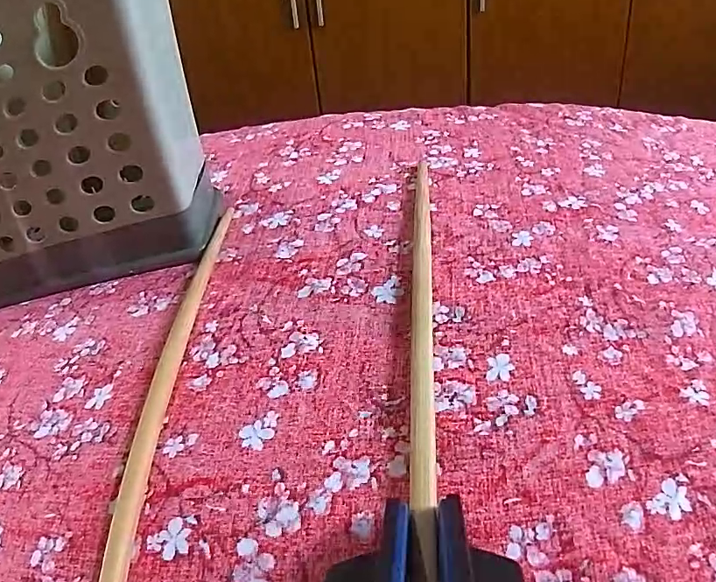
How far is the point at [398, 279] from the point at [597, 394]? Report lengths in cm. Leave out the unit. 8.2
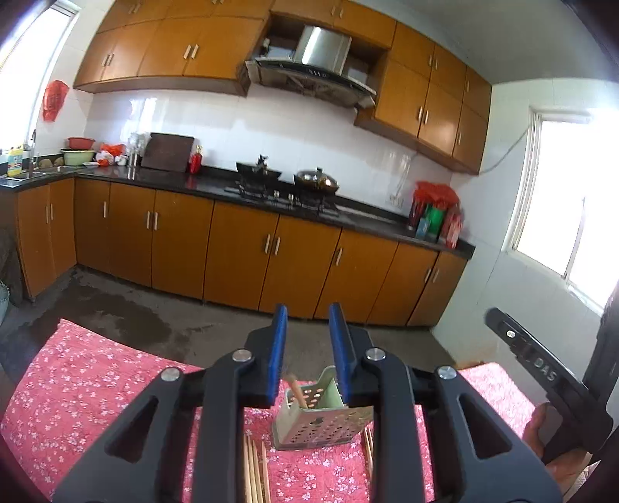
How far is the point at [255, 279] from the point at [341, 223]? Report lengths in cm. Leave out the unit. 62.6
